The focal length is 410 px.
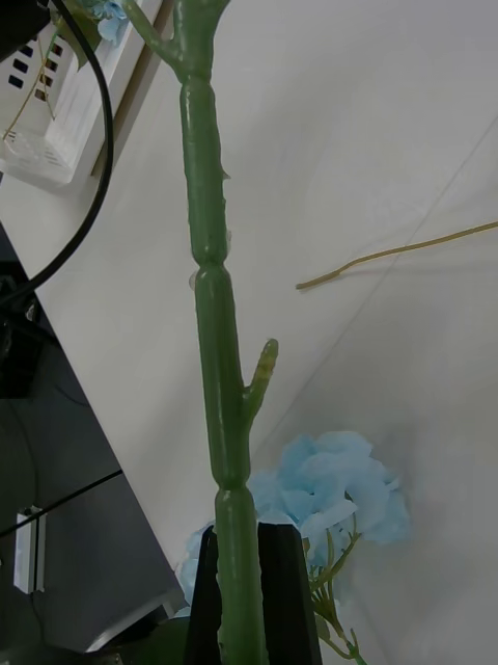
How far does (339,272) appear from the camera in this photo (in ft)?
1.003

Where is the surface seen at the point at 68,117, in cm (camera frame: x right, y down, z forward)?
(-28.3, -35.0, 65.4)

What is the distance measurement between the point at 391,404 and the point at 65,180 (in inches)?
20.64

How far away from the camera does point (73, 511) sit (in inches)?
79.36

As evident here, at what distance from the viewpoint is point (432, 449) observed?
250 millimetres

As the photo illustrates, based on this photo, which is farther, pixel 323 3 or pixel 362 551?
pixel 323 3

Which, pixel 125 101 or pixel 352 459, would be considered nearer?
pixel 352 459

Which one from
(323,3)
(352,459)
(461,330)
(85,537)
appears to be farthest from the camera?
(85,537)

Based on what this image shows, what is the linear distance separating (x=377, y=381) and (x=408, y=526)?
0.092 m

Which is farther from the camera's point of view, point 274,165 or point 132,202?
point 132,202

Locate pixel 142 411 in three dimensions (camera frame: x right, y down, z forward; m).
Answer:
(-0.112, 0.087, 0.452)

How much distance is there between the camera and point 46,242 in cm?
69.1

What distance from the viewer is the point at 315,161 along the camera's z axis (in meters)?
0.331

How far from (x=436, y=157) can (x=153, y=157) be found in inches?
13.55

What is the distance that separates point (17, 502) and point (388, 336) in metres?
2.845

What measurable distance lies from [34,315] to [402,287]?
226.6cm

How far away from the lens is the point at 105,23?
21.45 inches

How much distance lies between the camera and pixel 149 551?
5.290 ft

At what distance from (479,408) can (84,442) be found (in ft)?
6.744

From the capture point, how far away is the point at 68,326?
0.599 metres

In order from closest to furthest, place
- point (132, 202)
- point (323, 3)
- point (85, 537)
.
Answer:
point (323, 3), point (132, 202), point (85, 537)

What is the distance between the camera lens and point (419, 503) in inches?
9.88

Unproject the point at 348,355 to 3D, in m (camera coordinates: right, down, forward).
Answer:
(0.075, 0.016, 0.294)
